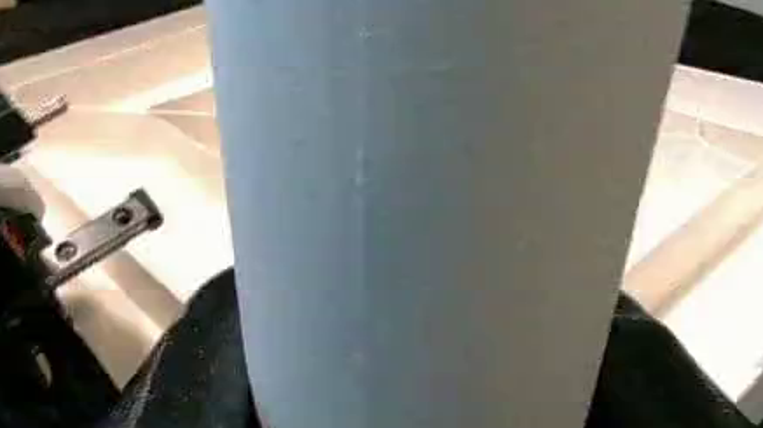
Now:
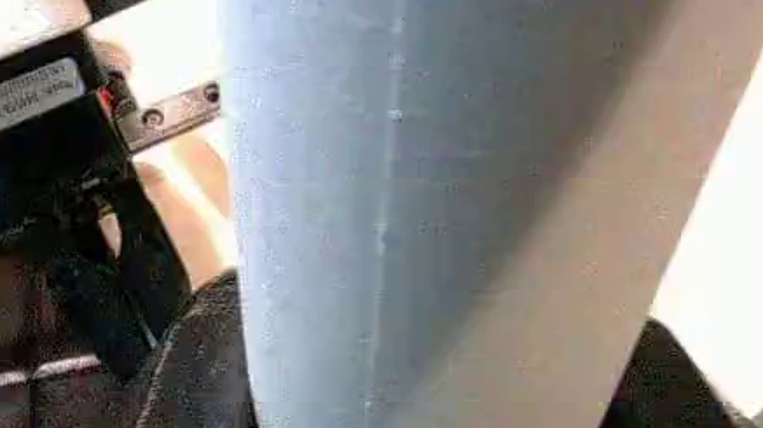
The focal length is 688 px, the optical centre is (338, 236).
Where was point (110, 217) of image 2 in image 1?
[38, 357]
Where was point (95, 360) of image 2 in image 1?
out of view
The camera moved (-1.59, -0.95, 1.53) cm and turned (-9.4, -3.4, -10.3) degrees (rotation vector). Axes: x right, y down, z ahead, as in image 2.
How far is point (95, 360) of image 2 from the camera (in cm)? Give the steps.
In image 1: out of view, so can't triangulate
Estimated depth ≈ 26.8 cm
